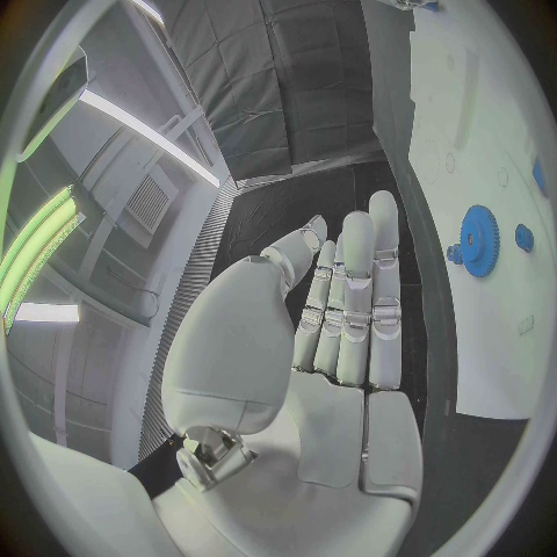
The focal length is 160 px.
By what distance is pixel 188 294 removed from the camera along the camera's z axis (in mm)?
1105

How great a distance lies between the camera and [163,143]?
95.5cm

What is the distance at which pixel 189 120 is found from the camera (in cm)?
144.4

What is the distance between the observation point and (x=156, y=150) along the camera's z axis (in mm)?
1052

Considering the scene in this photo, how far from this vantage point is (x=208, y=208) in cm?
159.0

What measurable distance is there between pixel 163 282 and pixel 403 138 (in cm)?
176.7

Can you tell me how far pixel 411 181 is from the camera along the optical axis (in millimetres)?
248

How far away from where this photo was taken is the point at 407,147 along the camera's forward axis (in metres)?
0.233

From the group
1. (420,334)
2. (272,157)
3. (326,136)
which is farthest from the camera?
(272,157)

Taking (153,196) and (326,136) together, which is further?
(153,196)

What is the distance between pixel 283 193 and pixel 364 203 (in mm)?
580

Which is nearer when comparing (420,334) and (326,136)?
(420,334)

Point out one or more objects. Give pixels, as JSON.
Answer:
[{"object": "gear", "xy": [478, 240]}]

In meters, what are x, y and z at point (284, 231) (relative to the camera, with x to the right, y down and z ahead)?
(0.021, -0.237, 0.941)

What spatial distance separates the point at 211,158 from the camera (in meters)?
2.117

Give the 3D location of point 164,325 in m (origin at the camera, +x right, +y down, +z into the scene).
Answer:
(-0.956, 0.296, 1.061)

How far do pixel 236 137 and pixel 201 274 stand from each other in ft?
2.962

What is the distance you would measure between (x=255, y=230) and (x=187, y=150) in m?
1.986
